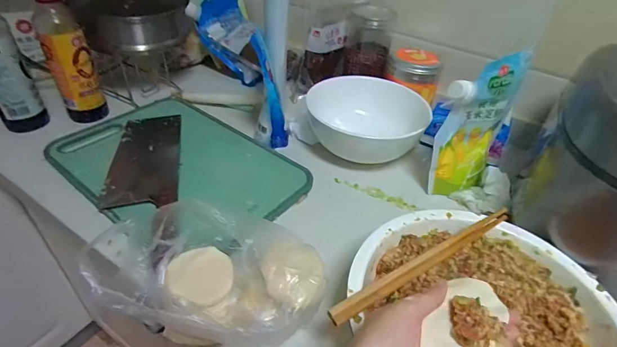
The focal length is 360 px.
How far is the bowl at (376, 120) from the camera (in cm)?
63.7
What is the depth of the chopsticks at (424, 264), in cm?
35.6
